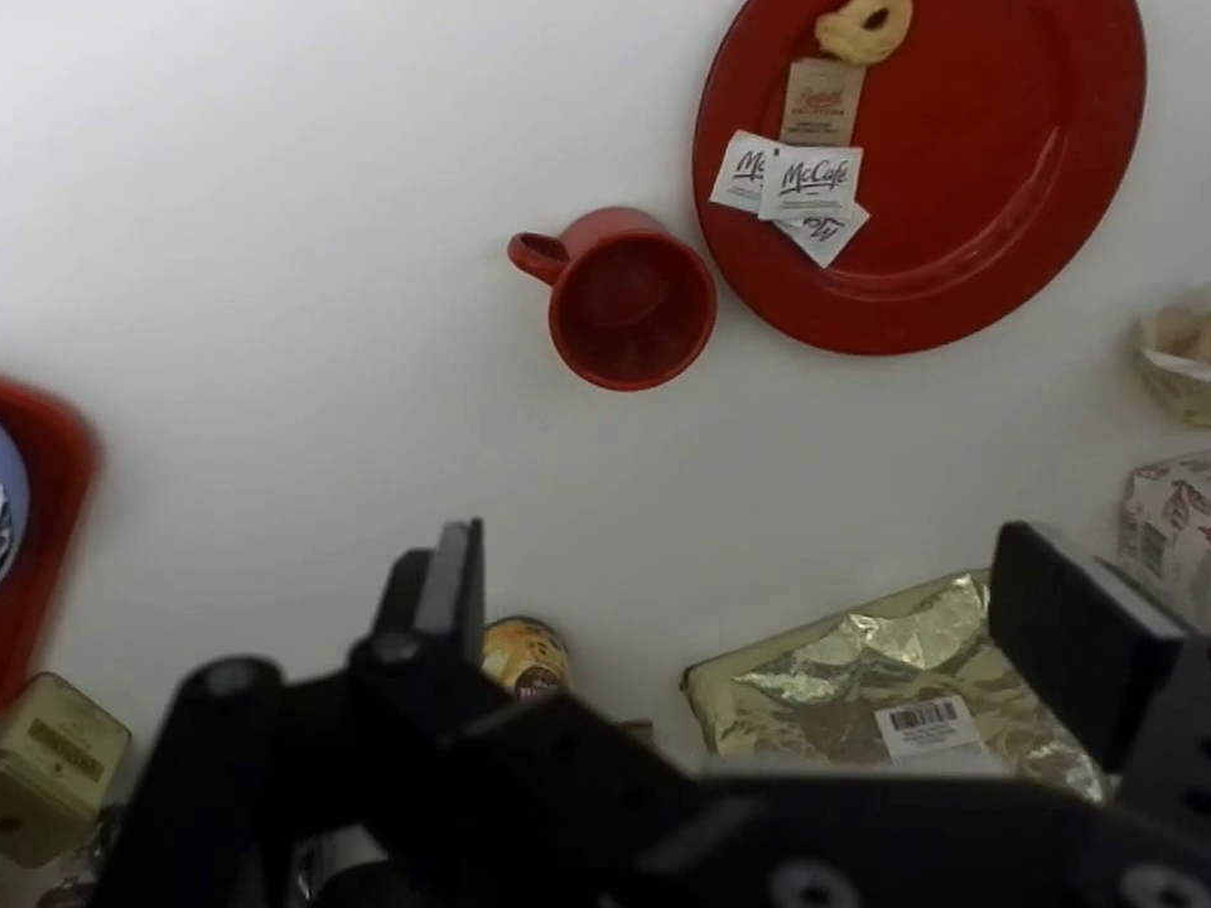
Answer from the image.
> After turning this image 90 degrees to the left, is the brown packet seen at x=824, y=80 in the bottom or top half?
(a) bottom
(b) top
(b)
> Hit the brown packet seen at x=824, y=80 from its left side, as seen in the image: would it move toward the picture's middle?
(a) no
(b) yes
(a)
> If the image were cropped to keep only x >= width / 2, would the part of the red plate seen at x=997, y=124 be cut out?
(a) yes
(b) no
(b)
